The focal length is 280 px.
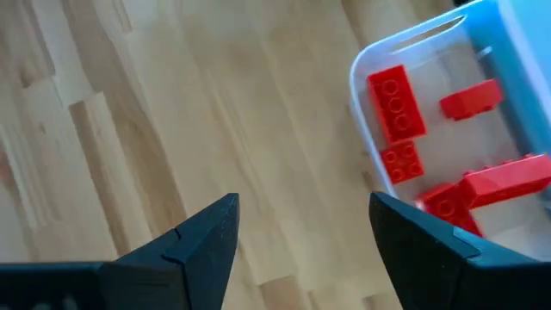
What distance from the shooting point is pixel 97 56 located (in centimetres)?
29.6

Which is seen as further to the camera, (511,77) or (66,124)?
(66,124)

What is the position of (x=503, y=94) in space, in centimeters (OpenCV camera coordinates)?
(20.1, -5.6, 25.0)

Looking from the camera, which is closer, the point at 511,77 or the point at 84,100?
the point at 511,77

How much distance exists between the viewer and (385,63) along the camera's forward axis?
0.862 ft

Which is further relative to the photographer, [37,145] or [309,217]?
[37,145]

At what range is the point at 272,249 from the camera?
0.897 feet

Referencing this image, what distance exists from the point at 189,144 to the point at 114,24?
154 mm

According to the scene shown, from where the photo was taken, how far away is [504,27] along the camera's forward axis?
0.23m

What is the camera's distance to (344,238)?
0.875ft

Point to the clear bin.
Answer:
(366, 59)

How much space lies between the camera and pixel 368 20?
26.6cm

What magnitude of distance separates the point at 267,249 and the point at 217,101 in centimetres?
15.5

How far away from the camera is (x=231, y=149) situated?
27.9cm

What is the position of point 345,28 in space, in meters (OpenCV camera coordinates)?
(0.063, -0.123, 0.269)

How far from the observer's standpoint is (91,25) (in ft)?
0.97

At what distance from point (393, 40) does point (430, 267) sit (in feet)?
0.58

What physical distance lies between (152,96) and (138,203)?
11.3 centimetres
